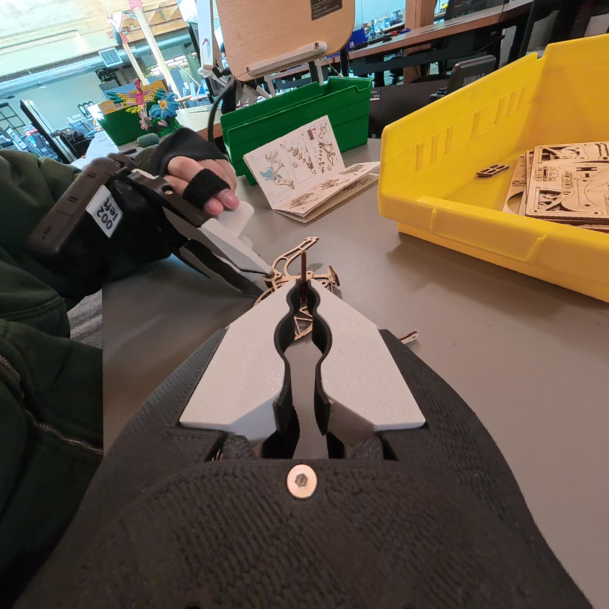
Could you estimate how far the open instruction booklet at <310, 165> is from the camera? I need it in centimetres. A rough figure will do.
Looks like 43 centimetres.

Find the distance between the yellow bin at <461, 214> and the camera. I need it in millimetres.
The yellow bin at <461, 214> sits about 199 millimetres away.

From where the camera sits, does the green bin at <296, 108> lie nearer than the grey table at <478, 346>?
No

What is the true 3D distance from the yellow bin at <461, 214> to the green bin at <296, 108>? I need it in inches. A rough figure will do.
They're about 16 inches apart.

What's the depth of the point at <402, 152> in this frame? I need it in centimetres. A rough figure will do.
I'd estimate 25 centimetres.

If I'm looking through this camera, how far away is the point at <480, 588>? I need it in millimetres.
I'd estimate 38 millimetres.

